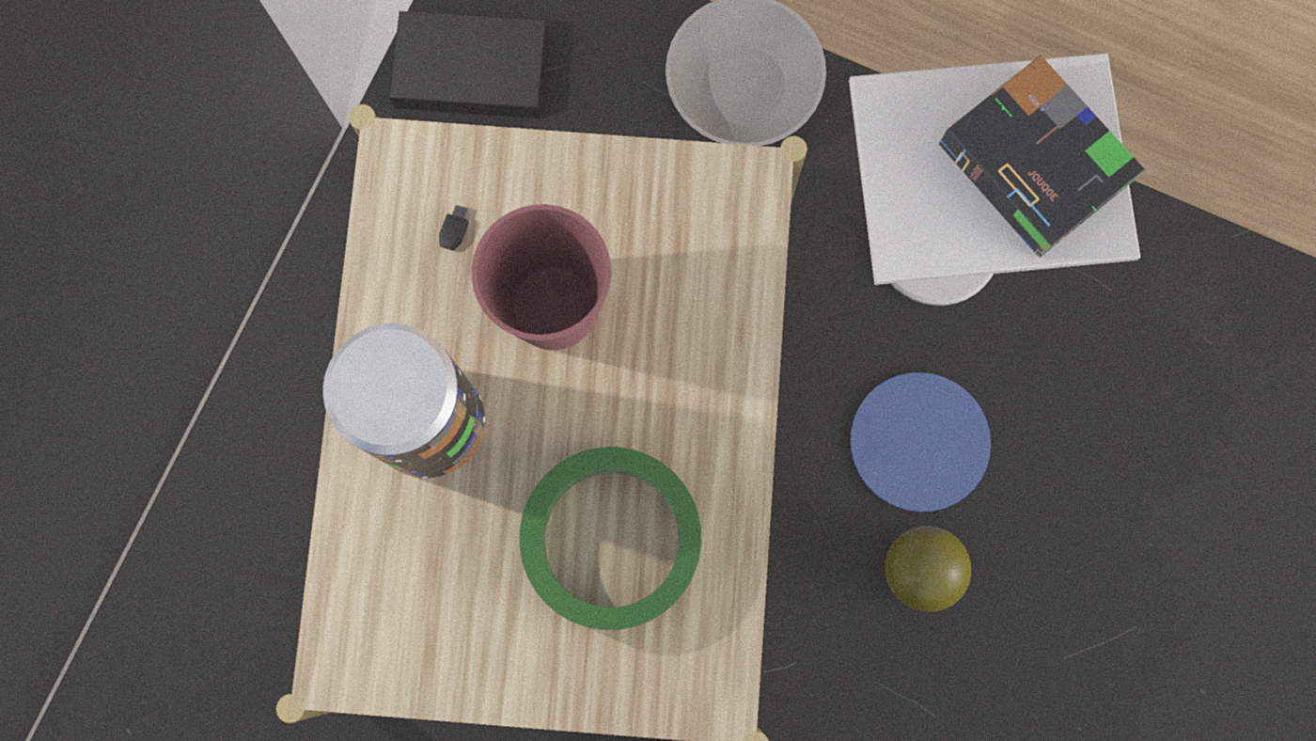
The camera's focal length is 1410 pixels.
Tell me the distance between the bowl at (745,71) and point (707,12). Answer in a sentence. Taking depth into account, the bowl at (745,71) and point (707,12) are 52 mm apart.
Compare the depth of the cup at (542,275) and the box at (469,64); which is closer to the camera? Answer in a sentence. Checking the cup at (542,275) against the box at (469,64), the one with less depth is the cup.
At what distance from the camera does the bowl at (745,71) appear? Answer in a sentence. Measured from the camera, the bowl at (745,71) is 1035 mm away.
